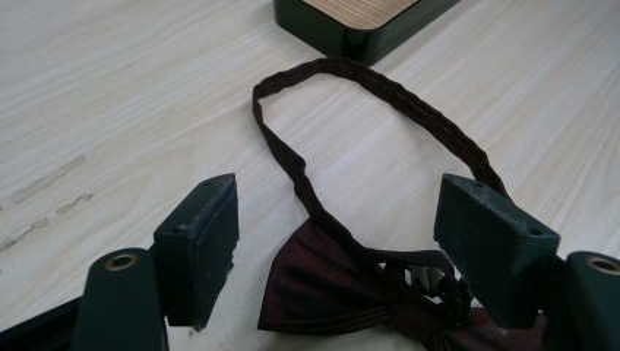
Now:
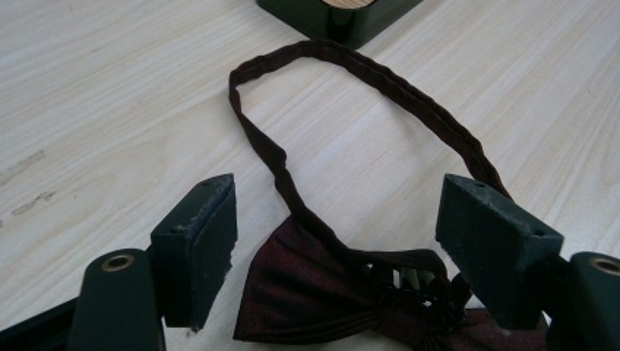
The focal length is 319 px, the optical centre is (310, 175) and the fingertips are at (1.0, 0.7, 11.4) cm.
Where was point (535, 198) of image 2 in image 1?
[540, 207]
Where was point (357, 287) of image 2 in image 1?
[370, 284]
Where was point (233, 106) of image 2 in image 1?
[256, 117]
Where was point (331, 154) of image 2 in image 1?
[346, 163]
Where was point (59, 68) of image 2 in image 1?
[97, 81]
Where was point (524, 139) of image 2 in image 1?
[529, 152]
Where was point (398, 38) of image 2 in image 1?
[409, 56]
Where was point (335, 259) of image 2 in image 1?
[350, 258]
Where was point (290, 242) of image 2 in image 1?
[309, 242]
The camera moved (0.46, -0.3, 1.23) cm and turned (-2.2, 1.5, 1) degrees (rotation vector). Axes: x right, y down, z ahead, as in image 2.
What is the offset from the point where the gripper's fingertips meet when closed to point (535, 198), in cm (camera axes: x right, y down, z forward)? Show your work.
Same point in image 1: (540, 207)
Lens distortion: small
Corrected for the turn = (540, 207) rotated by (2.2, -1.5, -1) degrees = (527, 190)
Disparity in x = 527 − 535 = -8 px, too small to triangulate
Estimated depth ≈ 15.9 cm
Right of the camera ≈ 11.4 cm
Down from the camera ≈ 1.1 cm
From the fingertips = (right, down, depth) − fingertips = (11.4, 1.1, 15.9) − (1.0, 0.7, 11.4) = (10.4, 0.4, 4.5) cm
Between the fingers? no
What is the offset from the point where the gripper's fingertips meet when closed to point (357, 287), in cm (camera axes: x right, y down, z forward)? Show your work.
Same point in image 1: (370, 284)
Lens distortion: small
Corrected for the turn = (370, 284) rotated by (2.2, -1.5, -1) degrees = (362, 269)
Disparity in y = 269 − 287 = -18 px
Pixels from centre = 269 − 175 = 94 px
Depth = (focal length × move down − pixels from centre × move ahead) / disparity = (319 × (-0.3) − 94 × 1.23) / (-18) = (-95.7 − 115.62) / (-18) = -211.32 / (-18) = 11.7 cm
Right of the camera = (x − centre x) × depth / focal length = (357 − 310) × 11.7 / 319 = 1.7 cm
Down from the camera = (y − centre y) × depth / focal length = (287 − 175) × 11.7 / 319 = 4.1 cm
From the fingertips = (right, down, depth) − fingertips = (1.7, 4.1, 11.7) − (1.0, 0.7, 11.4) = (0.7, 3.4, 0.3) cm
Between the fingers? no
